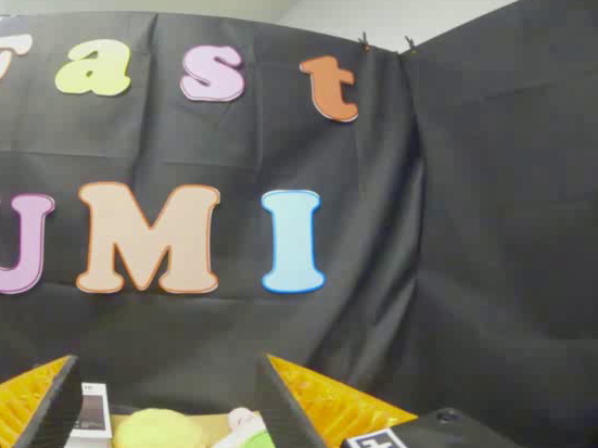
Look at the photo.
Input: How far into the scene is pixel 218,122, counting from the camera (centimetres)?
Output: About 102.7cm.
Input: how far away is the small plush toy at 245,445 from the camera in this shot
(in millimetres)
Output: About 514mm.
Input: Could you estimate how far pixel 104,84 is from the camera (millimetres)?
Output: About 930mm.
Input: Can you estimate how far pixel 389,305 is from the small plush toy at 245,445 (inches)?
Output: About 27.3in.
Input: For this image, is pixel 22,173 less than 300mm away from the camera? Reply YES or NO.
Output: NO.
